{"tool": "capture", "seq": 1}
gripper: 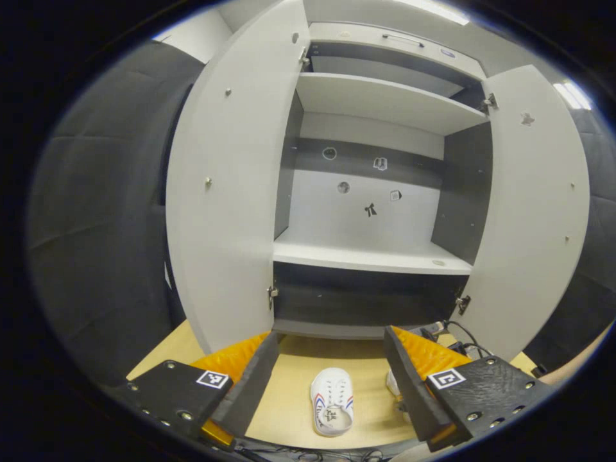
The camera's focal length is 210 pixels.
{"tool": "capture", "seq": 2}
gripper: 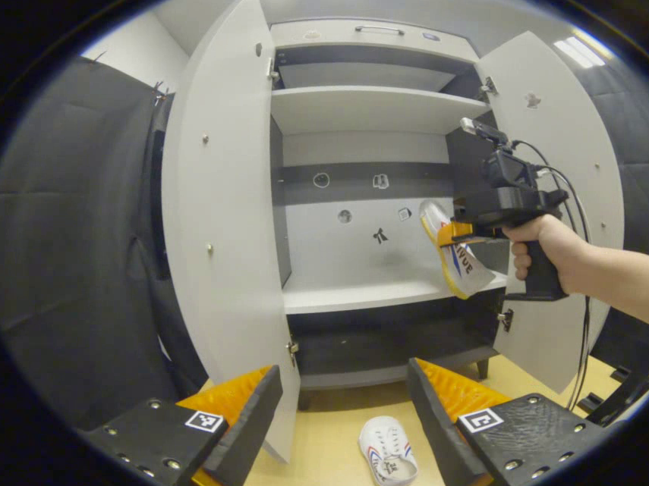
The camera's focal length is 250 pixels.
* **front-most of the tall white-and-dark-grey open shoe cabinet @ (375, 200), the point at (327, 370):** The point at (327, 370)
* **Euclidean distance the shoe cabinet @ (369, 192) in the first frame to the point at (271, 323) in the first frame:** 0.480 m
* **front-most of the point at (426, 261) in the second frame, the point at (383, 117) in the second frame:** The point at (383, 117) in the second frame
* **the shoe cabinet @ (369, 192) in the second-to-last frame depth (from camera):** 0.574 m
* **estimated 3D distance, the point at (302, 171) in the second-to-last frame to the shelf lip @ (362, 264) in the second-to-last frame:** 0.357 m
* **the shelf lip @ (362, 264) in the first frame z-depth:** 0.361 m
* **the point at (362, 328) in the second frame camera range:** 0.616 m
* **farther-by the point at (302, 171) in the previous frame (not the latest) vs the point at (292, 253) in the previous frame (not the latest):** 0.168 m
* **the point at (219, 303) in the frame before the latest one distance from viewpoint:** 0.195 m
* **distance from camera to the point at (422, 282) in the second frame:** 0.462 m
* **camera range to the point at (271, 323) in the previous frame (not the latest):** 0.412 m
